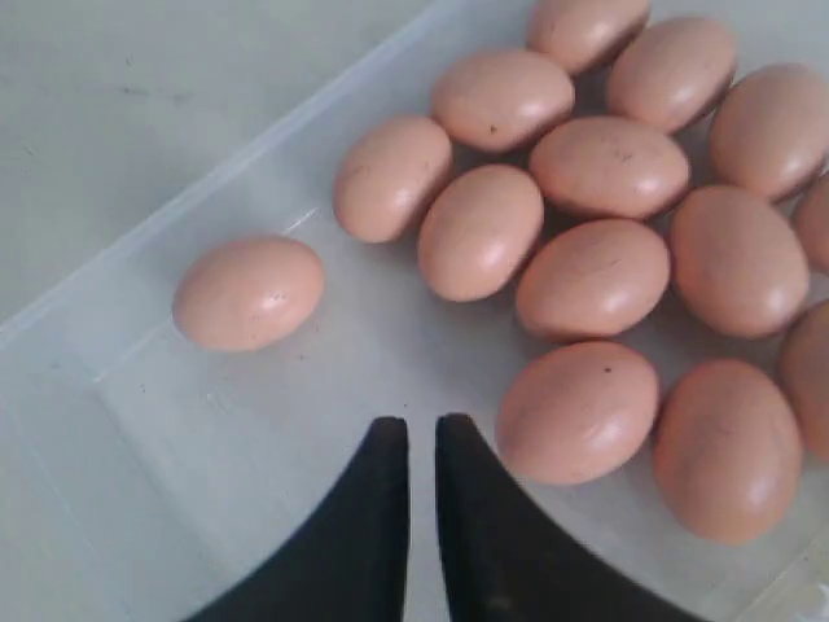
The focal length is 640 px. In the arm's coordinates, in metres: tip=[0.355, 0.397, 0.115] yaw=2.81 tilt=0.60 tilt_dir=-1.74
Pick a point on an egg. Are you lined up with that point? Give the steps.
Egg: at (578, 412)
Where the gripper would land, going straight down: (445, 450)
Error right in the image ≈ 0.043 m
Error up in the image ≈ 0.014 m
Image right, in the arm's axes = (cos(yaw), sin(yaw)) = (cos(2.81), sin(2.81)) = (-0.946, 0.326)
Image up, in the arm's axes = (-sin(yaw), cos(yaw)) = (-0.326, -0.946)
Move = error right × image right + error up × image up = 0.043 × (-0.946, 0.326) + 0.014 × (-0.326, -0.946) = (-0.045, 0.001) m
New position = tip + move = (0.355, 0.397) + (-0.045, 0.001) = (0.310, 0.398) m
Length of the move = √((-0.045)² + 0.001²) = 0.045 m
Lined up (within 0.02 m)? 0.045 ≥ 0.02, so no
